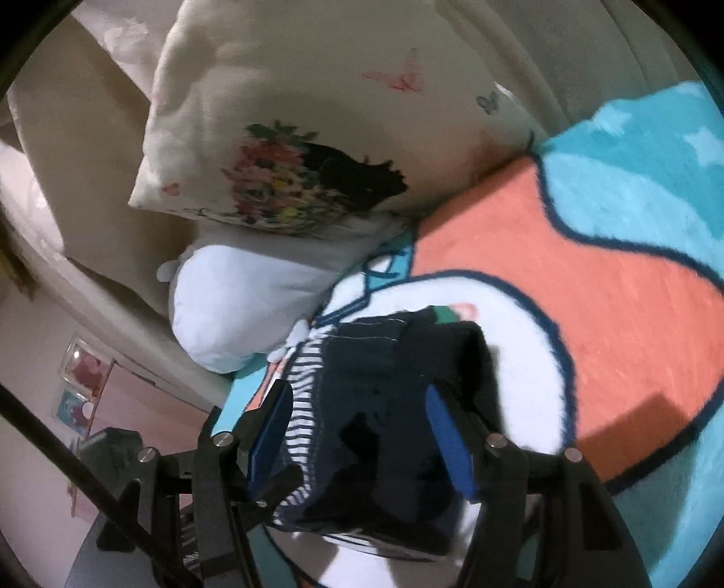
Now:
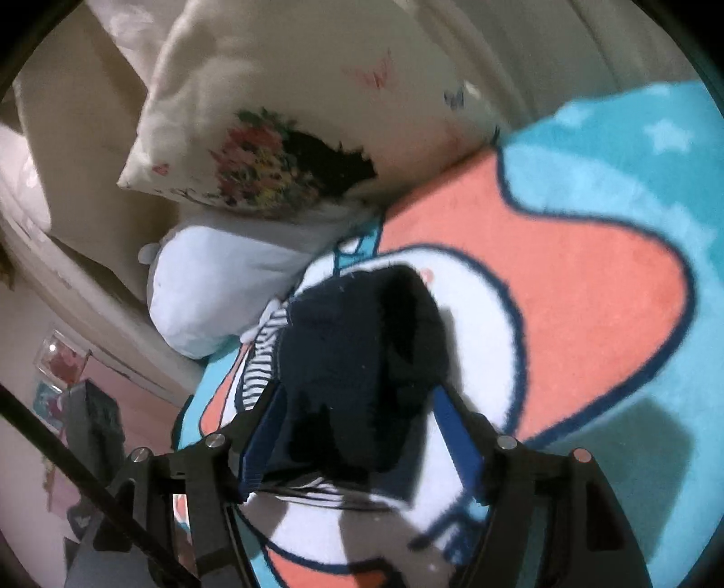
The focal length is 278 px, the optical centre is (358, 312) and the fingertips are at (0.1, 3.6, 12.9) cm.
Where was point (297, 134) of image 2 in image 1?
[317, 147]
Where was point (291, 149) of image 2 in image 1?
[312, 164]
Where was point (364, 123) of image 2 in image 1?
[391, 133]
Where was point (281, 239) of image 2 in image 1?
[306, 257]
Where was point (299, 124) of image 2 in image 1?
[319, 136]
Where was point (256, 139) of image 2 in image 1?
[271, 155]
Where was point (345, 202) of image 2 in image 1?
[374, 217]
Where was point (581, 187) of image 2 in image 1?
[632, 210]
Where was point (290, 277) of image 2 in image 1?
[318, 296]
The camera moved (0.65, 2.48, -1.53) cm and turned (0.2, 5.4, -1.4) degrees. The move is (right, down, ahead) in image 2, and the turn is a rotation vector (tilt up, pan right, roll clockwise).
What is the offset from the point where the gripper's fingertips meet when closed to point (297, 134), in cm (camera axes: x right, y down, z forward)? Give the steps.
Same point in image 1: (317, 147)
Lens distortion: too large to triangulate
Depth ~ 19.1 cm
Right of the camera ~ -5.0 cm
Down from the camera ~ -14.7 cm
From the fingertips = (right, down, depth) - fingertips = (-5.0, -14.7, 19.1) - (0.1, 3.6, 12.9) = (-5.1, -18.3, 6.2) cm
Is that point where the fingertips would close? no
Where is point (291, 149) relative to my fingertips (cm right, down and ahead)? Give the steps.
Same point in image 1: (312, 164)
Lens distortion: too large to triangulate
Depth ~ 20.4 cm
Right of the camera ~ -5.7 cm
Down from the camera ~ -14.0 cm
From the fingertips = (right, down, depth) - fingertips = (-5.7, -14.0, 20.4) - (0.1, 3.6, 12.9) = (-5.8, -17.6, 7.5) cm
Is that point where the fingertips would close? no
